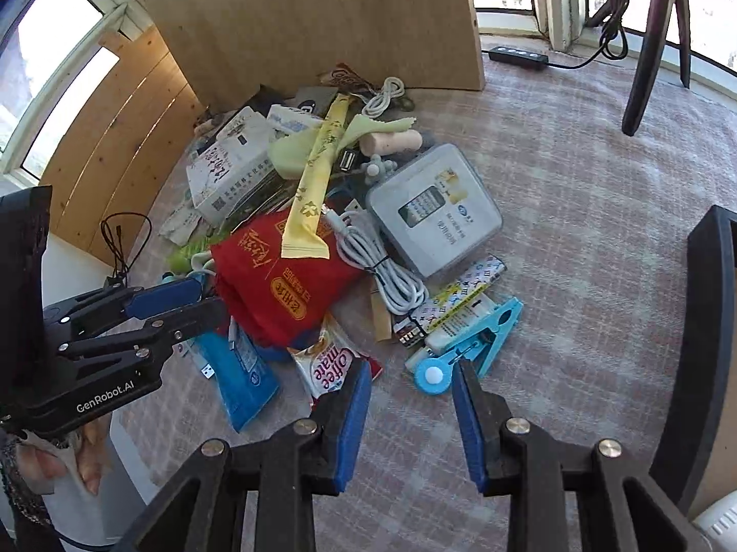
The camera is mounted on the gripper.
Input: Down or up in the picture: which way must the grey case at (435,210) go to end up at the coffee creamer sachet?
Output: Down.
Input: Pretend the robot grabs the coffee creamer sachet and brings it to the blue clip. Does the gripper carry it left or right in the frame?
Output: Right.
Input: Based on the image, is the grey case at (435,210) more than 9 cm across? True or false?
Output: False.
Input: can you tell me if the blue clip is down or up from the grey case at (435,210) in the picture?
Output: Down.
